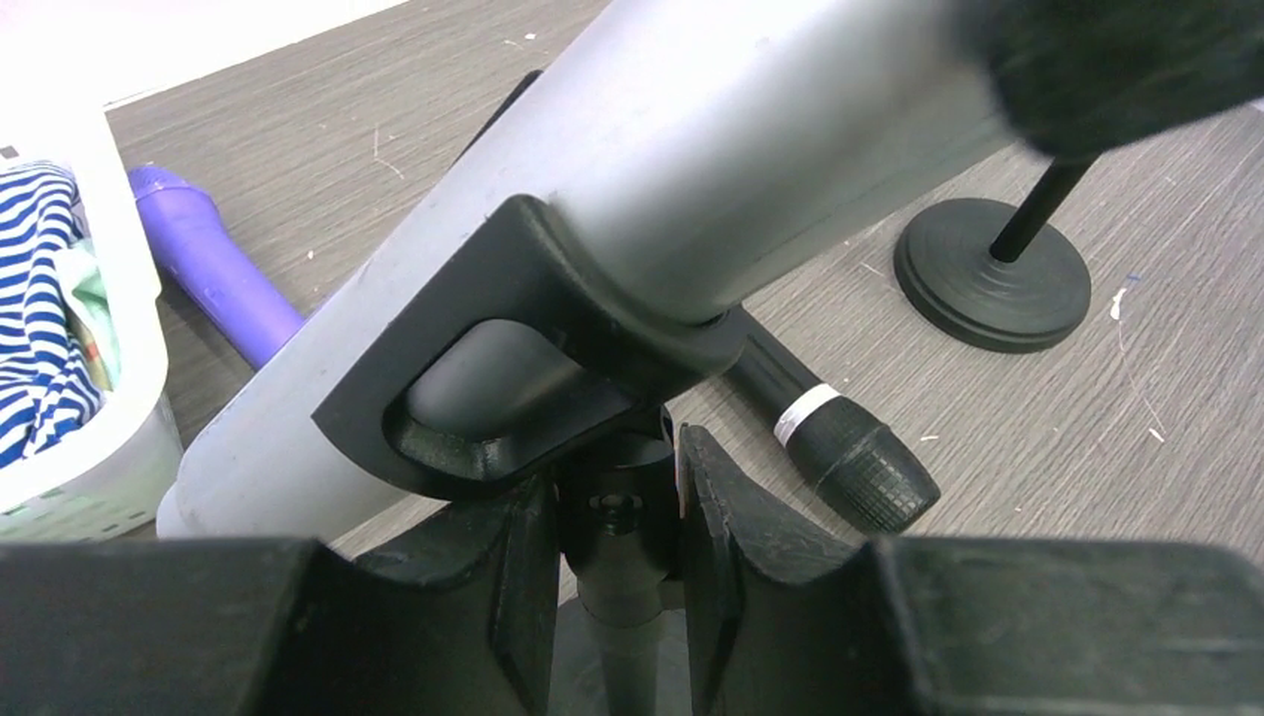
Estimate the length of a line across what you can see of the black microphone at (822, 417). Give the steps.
Physical span ≈ 3.6 cm
Opposite edges: (787, 453), (842, 397)
Span in the image = √((842 − 787)² + (453 − 397)²) = 78 px
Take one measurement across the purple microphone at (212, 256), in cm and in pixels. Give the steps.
Physical span ≈ 3.3 cm
Opposite edges: (178, 282), (232, 241)
Span in the image = √((232 − 178)² + (282 − 241)²) = 68 px
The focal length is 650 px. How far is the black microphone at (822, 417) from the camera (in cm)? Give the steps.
Depth = focal length × physical span ÷ span in the image = 650 × 3.6 ÷ 78 = 30.0 cm
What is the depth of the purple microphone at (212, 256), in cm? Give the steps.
Depth = focal length × physical span ÷ span in the image = 650 × 3.3 ÷ 68 = 31.5 cm
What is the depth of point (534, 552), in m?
0.09
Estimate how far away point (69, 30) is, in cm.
43.1
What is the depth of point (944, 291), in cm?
36.7
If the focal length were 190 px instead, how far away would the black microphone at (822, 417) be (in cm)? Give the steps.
Depth = focal length × physical span ÷ span in the image = 190 × 3.6 ÷ 78 = 8.8 cm
